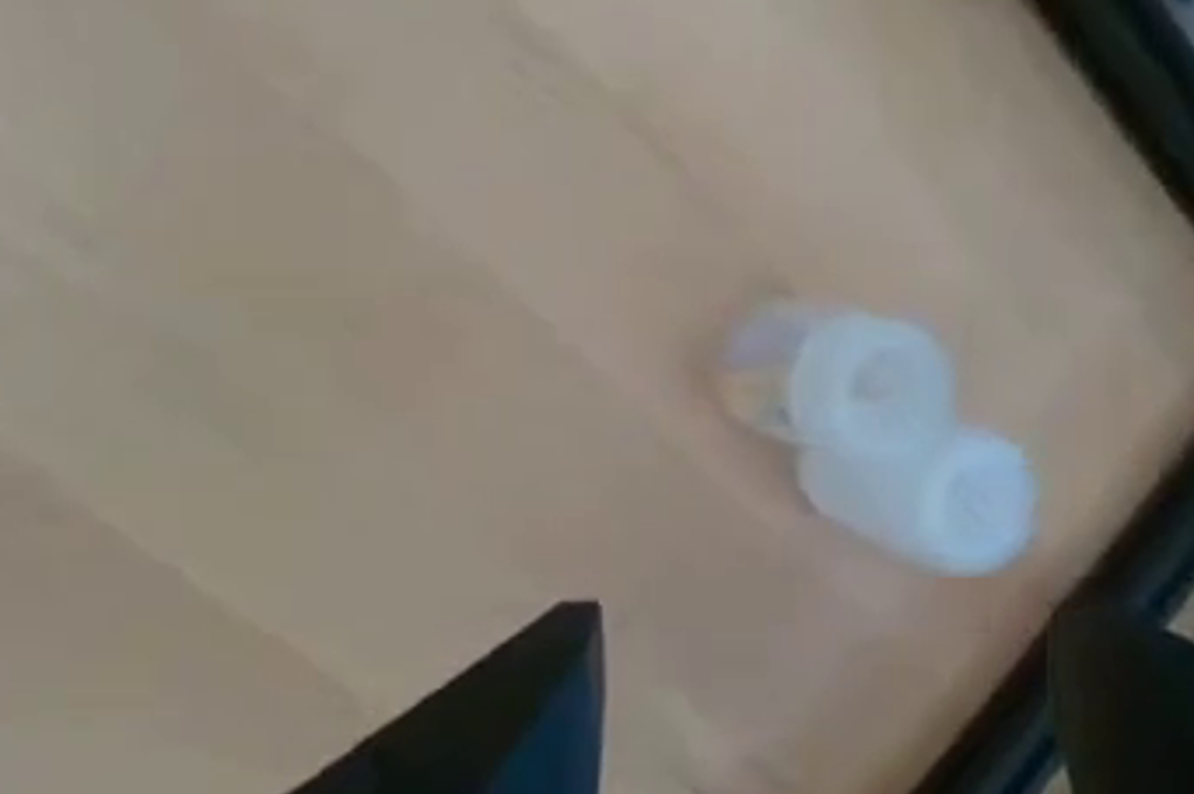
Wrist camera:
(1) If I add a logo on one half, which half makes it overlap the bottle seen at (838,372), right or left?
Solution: right
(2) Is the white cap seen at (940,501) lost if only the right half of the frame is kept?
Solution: no
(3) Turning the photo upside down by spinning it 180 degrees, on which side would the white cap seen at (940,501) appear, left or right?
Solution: left
